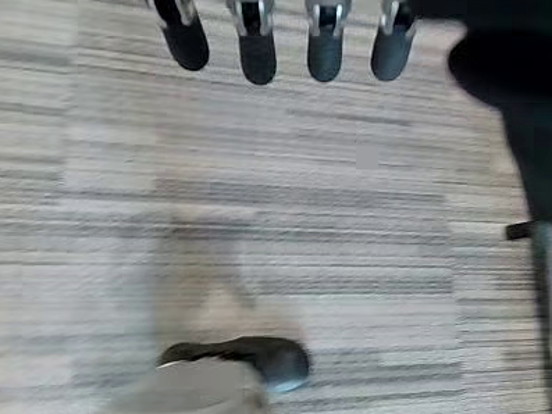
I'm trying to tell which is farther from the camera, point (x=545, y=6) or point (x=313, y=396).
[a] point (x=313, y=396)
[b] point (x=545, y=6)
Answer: [a]
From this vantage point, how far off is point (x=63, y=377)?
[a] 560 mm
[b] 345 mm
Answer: [a]
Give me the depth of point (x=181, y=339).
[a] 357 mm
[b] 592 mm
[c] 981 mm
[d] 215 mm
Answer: [b]
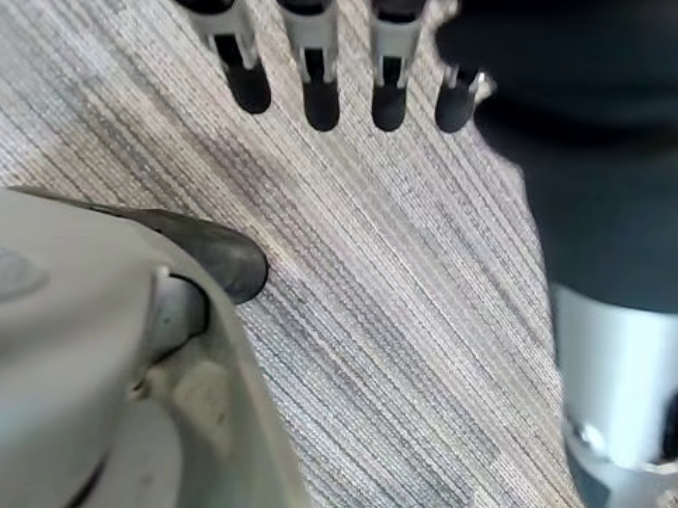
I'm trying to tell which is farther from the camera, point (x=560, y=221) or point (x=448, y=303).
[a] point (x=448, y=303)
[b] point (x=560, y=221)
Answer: [a]
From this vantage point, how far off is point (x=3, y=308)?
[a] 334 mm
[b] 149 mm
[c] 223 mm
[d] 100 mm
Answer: [d]
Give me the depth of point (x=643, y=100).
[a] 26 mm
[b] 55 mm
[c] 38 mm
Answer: [b]
